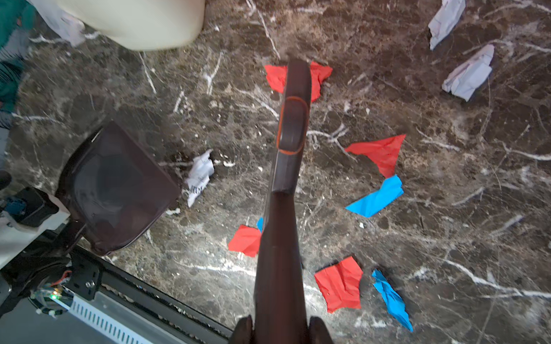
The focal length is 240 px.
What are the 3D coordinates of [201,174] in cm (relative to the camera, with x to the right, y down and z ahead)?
(-12.9, 0.6, 42.4)

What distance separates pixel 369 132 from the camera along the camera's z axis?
1.178ft

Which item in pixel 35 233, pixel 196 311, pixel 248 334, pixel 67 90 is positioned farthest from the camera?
pixel 67 90

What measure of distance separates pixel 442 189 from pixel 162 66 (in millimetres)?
504

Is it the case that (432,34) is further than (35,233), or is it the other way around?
(432,34)

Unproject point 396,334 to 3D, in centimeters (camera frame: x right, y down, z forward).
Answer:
(17.1, 21.6, 32.2)

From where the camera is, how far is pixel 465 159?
32.2 centimetres

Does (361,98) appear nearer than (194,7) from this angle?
Yes

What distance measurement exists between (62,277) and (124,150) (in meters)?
0.312

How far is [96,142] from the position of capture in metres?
0.379

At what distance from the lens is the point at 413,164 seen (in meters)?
0.339

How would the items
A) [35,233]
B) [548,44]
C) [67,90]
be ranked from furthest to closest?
[67,90], [548,44], [35,233]

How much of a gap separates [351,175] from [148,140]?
0.373 meters

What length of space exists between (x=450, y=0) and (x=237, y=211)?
399 mm

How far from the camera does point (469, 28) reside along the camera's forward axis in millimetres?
337

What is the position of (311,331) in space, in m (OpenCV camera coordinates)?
(0.012, 0.052, 0.080)

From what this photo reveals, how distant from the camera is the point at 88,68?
519 millimetres

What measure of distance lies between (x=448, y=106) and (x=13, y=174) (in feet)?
2.845

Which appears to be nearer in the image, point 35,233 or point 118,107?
point 35,233

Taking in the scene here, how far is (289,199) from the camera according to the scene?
0.141m

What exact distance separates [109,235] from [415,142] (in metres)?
0.460

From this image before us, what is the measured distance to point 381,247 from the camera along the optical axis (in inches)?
13.35

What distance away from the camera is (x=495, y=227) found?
30.5 cm
